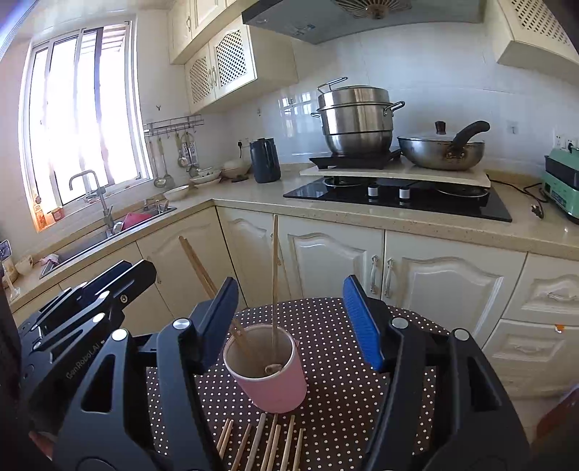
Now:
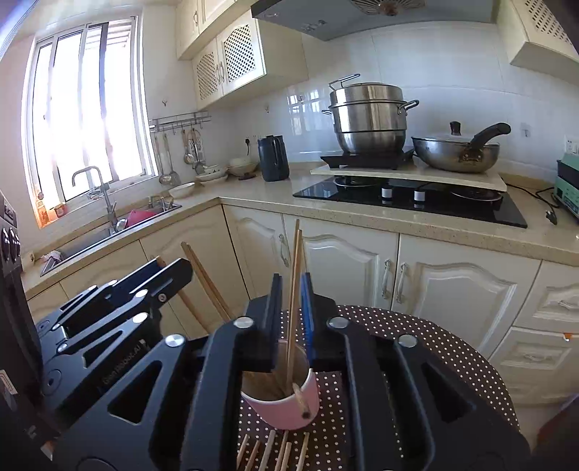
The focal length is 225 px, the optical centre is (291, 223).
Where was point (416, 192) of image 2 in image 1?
[401, 190]
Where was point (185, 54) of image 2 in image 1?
[178, 59]
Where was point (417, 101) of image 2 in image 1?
[403, 103]
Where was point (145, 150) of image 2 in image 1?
[140, 154]
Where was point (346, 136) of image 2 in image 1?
[334, 138]
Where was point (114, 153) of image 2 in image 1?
[110, 157]
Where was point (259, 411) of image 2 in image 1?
[249, 392]
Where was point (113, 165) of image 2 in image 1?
[108, 169]
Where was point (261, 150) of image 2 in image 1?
[252, 153]
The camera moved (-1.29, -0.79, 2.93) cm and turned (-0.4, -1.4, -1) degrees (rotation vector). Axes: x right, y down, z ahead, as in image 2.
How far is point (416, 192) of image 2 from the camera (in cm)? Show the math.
Same point in image 1: (401, 190)
Lens distortion: too large to triangulate
Estimated depth ≈ 53.8 cm
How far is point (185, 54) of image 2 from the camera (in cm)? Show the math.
Same point in image 1: (178, 59)
Lens distortion: too large to triangulate
Estimated depth ≈ 110.3 cm
